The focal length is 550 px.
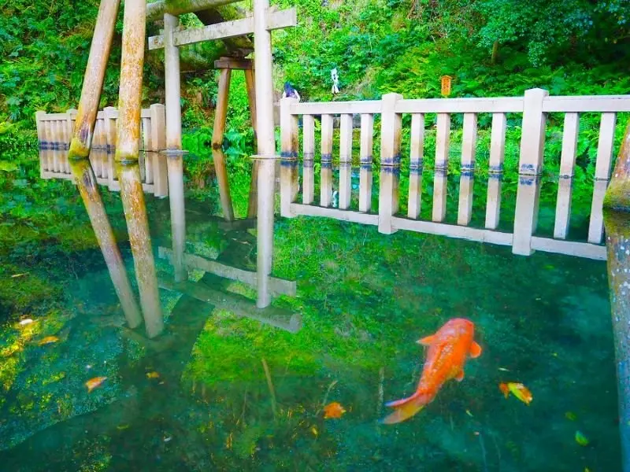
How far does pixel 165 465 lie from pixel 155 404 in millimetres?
316

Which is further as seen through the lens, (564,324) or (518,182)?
(518,182)

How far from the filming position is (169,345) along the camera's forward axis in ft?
7.06

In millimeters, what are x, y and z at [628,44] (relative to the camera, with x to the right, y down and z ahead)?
(6752, -4126, 11852)

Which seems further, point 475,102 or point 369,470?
point 475,102

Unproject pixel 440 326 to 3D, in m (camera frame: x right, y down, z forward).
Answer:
(0.54, 0.39, 2.36)

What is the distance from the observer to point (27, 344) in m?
2.19

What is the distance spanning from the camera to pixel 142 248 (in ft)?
12.2

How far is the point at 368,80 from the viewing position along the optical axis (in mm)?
16016

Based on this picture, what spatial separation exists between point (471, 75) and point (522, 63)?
1160 millimetres

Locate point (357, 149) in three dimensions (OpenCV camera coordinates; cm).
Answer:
(99, -205, 1297)

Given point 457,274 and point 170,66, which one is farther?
point 170,66

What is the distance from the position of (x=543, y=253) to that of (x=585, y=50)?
1091 cm

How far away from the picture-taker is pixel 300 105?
33.2 feet

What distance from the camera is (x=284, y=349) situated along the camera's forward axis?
6.98 feet

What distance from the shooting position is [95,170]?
9148 mm

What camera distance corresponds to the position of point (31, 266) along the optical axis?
3328 mm

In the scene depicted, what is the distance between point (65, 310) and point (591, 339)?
2.32 m

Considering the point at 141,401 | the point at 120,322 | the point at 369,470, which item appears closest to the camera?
the point at 369,470

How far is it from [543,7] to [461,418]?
432 inches

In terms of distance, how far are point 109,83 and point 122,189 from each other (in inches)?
466

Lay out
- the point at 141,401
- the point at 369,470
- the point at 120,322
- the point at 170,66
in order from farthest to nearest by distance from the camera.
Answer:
1. the point at 170,66
2. the point at 120,322
3. the point at 141,401
4. the point at 369,470

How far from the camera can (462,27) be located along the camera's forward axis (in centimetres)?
1532
